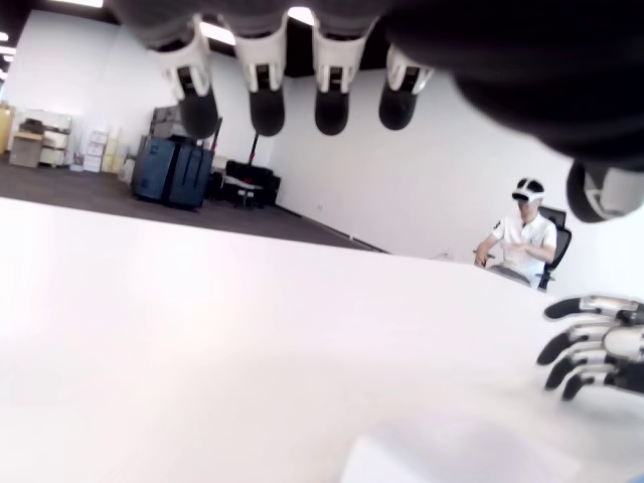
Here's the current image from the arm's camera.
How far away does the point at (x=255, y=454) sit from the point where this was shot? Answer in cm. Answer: Roughly 13.2 cm
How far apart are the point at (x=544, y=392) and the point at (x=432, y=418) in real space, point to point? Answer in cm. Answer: Roughly 17.7 cm
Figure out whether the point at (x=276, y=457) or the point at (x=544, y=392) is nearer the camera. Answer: The point at (x=276, y=457)
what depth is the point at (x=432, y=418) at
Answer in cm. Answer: Roughly 13.1 cm
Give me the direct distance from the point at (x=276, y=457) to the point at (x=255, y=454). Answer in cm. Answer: Roughly 0.8 cm
